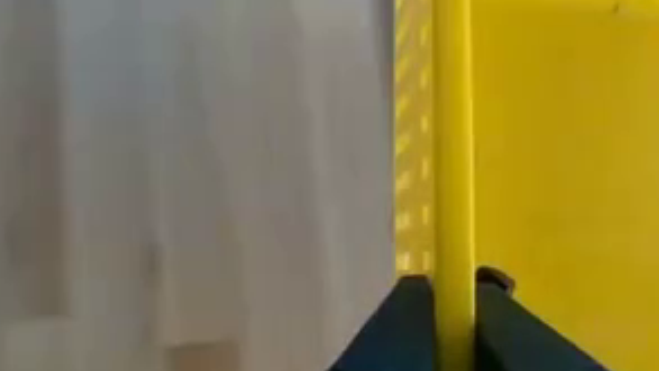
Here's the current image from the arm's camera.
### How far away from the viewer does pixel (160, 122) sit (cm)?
40.3 cm

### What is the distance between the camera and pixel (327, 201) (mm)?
428 mm

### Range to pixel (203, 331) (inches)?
15.0 in

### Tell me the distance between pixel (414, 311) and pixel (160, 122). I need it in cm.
33.3 cm

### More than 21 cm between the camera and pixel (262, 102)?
yes

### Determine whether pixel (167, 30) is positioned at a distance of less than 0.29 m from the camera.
no

